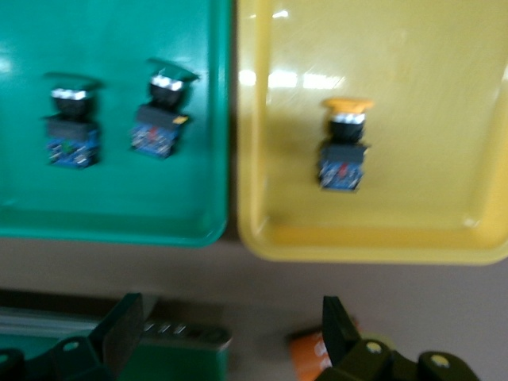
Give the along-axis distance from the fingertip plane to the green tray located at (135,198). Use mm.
147 millimetres forward.
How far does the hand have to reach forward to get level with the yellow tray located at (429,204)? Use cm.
About 14.0 centimetres, forward only.
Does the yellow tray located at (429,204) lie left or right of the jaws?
It's right for the yellow tray located at (429,204).
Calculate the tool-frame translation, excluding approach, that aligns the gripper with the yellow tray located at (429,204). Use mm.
You'd move 183 millimetres right and 31 millimetres up.
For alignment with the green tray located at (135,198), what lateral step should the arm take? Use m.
It's 0.108 metres left.
